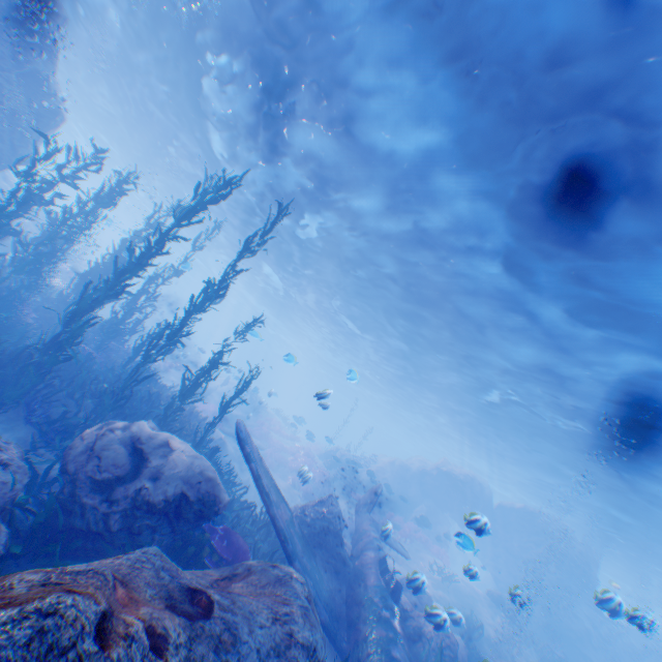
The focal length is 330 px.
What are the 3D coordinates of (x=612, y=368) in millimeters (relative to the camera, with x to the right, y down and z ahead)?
(11356, 1521, 13336)

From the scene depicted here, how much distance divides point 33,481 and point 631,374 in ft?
61.7

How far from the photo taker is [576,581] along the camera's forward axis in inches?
969

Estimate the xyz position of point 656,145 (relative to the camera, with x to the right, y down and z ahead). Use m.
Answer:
(6.99, -3.99, 7.11)

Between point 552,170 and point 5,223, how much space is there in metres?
14.6

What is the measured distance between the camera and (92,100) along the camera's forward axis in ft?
83.4

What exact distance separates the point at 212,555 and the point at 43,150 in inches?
3171

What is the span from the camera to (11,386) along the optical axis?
7.27 metres

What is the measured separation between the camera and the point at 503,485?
43.1 m

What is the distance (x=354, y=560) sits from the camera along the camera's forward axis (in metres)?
11.3

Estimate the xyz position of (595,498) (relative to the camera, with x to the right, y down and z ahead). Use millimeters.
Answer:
(20759, 13122, 26000)

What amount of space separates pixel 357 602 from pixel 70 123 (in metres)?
47.3

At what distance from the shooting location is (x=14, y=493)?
15.4ft

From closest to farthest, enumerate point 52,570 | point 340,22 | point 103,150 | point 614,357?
1. point 52,570
2. point 340,22
3. point 103,150
4. point 614,357

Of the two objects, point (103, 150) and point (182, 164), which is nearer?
point (103, 150)

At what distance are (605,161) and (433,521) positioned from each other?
27.4 metres

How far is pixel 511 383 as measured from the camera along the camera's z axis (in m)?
19.6

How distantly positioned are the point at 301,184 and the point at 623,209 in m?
12.9

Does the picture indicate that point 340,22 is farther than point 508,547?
No

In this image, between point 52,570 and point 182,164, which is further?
point 182,164

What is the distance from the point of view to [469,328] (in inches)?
696

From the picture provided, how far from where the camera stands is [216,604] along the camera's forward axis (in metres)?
3.39

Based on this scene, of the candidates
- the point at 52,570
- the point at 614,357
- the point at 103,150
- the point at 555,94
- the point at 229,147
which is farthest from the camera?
the point at 229,147
